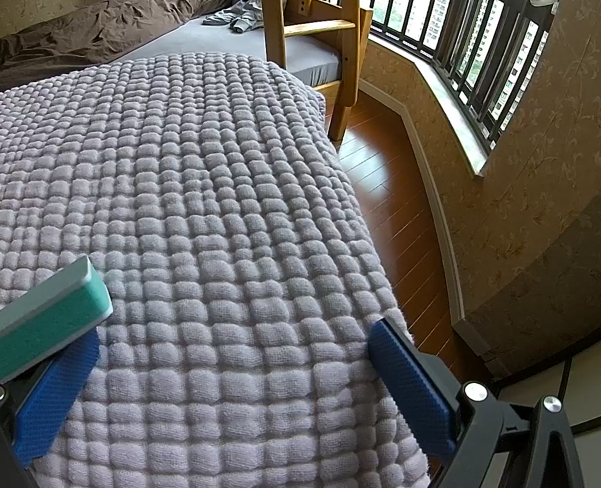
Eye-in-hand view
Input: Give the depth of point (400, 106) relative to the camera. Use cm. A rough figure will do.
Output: roughly 175 cm
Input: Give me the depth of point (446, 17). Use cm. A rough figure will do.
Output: roughly 133 cm
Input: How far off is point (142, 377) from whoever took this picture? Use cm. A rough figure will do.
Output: roughly 10 cm
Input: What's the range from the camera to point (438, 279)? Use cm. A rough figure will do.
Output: roughly 121 cm
